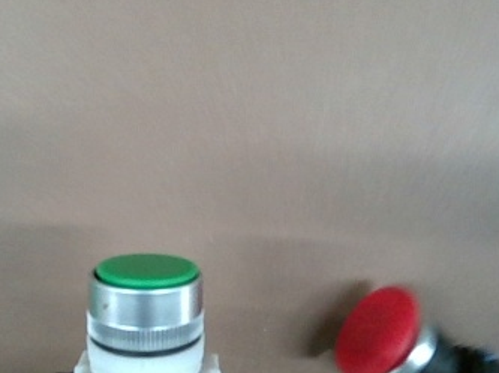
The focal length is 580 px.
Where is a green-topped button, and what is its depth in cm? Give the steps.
Location: (128, 270)
Opposite edges: (96, 271), (198, 271)
Size in the image = 198 − 96 = 102 px
True size ≈ 2.4 cm
Depth = focal length × true size ÷ size in the image = 580 × 2.4 ÷ 102 = 13.6 cm
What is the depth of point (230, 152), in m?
0.223
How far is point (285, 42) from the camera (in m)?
0.217
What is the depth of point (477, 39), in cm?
21.8
